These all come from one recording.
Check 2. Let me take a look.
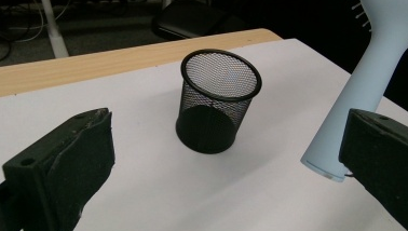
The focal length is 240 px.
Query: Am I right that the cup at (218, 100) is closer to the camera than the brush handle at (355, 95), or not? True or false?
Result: False
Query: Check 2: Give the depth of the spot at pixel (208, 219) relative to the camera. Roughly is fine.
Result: 24cm
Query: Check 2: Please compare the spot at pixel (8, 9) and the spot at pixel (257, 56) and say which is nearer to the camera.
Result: The spot at pixel (257, 56)
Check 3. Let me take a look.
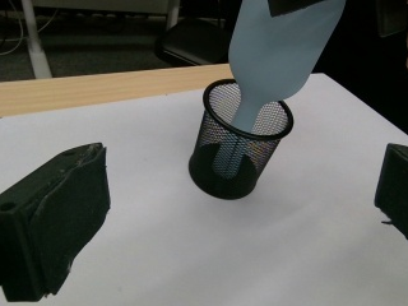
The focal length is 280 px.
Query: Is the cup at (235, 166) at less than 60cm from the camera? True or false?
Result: True
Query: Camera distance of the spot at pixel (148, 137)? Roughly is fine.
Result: 35cm
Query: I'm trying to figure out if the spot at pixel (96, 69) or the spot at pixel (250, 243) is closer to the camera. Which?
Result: The spot at pixel (250, 243)
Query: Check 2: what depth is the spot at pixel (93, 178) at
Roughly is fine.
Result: 8cm
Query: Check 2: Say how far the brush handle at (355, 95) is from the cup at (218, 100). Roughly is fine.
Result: 12cm
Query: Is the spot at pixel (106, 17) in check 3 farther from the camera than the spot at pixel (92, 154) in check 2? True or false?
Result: True
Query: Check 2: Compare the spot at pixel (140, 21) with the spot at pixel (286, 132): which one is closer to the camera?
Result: The spot at pixel (286, 132)
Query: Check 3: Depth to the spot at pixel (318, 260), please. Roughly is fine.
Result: 27cm
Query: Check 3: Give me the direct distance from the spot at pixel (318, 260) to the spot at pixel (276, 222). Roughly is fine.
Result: 6cm
